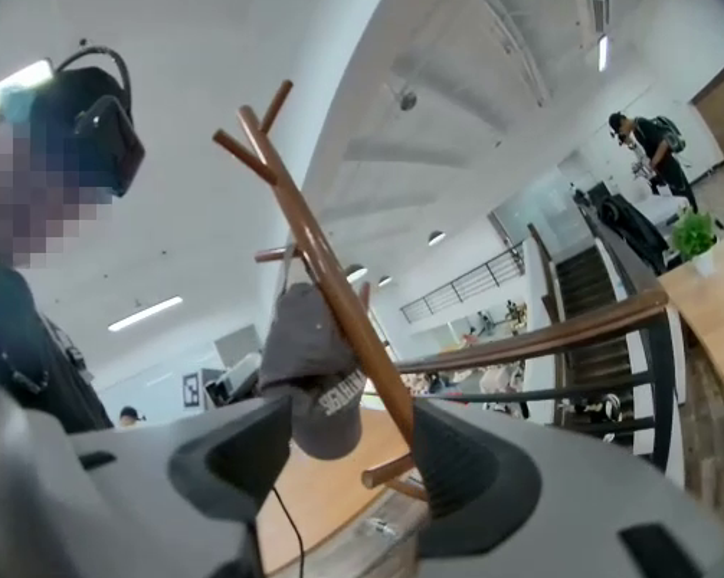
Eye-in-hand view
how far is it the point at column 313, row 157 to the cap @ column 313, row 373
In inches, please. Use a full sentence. The real-world distance between the point at column 313, row 157 and the cap @ column 313, row 373 is approximately 45.9 in.
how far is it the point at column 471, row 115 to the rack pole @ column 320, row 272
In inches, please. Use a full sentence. The real-world distance between the point at column 471, row 115 and the rack pole @ column 320, row 272 is approximately 196.2 in.
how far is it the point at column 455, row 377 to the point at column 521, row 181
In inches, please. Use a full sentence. The real-world distance between the point at column 455, row 377 and the point at column 521, row 181 is approximately 261.9 in.
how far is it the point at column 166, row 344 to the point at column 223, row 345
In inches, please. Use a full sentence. The real-world distance between the point at column 166, row 344 and the point at column 223, row 345 is approximately 47.1 in.
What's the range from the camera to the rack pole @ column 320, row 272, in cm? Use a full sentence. In this image, the depth of the rack pole @ column 320, row 272 is roughly 23.7 cm.
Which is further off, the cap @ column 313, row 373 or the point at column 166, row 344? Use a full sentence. Of the cap @ column 313, row 373 and the point at column 166, row 344, the more distant from the viewpoint is the point at column 166, row 344.
